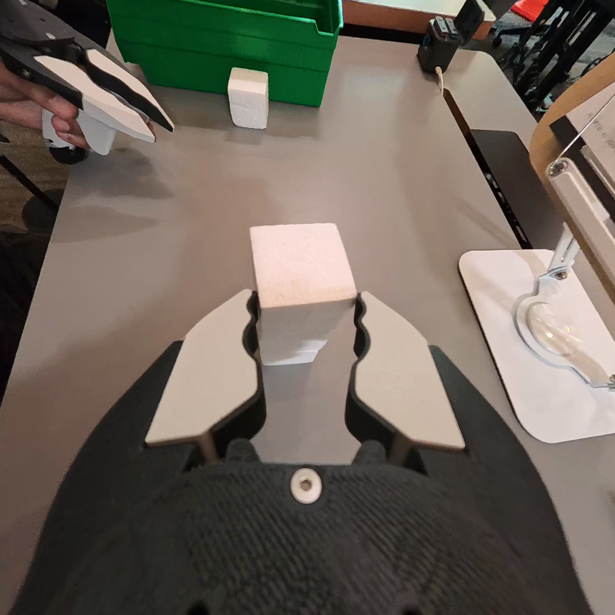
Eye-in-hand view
Between pixel 489,46 and the green bin at pixel 226,50, how far is it (inches)? Answer in JSON.

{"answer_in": 120.4}

Between pixel 213,550 and pixel 430,194, how far is it (inches)? Answer in JSON.

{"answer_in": 17.4}

Between pixel 133,48 and pixel 413,120, how far is it (inches)? Answer in JSON.

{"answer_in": 17.0}

